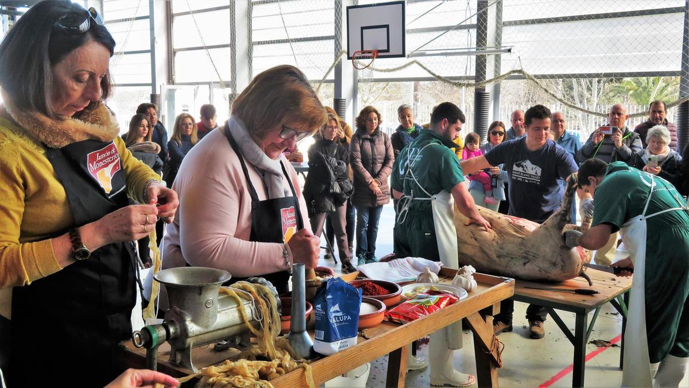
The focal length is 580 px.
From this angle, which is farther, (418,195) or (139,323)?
(418,195)

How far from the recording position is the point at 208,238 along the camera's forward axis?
1769mm

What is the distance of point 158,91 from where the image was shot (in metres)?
12.6

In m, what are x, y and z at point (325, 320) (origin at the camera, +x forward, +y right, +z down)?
(1.53, -0.05, 0.33)

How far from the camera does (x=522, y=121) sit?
20.7 ft

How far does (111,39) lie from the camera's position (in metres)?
1.56

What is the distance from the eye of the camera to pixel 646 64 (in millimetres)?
6773

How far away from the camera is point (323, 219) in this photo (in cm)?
560

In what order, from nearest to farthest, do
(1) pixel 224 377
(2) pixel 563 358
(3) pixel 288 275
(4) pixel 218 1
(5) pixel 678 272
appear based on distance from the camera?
1. (1) pixel 224 377
2. (3) pixel 288 275
3. (5) pixel 678 272
4. (2) pixel 563 358
5. (4) pixel 218 1

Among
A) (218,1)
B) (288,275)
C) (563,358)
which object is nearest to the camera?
(288,275)

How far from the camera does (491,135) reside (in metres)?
6.55

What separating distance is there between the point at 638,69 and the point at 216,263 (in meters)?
6.56

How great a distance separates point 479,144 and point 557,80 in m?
1.43

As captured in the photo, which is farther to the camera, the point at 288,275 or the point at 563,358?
the point at 563,358

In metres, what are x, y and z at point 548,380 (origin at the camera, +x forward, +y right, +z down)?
(3.25, 1.13, 1.04)

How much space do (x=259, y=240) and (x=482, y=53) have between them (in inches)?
242

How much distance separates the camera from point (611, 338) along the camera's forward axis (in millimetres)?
3895

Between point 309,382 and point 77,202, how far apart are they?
74 cm

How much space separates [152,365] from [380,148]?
4.86 metres

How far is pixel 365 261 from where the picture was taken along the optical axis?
5.92 m

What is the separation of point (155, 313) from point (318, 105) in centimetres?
87

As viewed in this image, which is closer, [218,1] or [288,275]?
[288,275]

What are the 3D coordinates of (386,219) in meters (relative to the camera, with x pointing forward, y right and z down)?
(8.67, 0.62, 0.38)
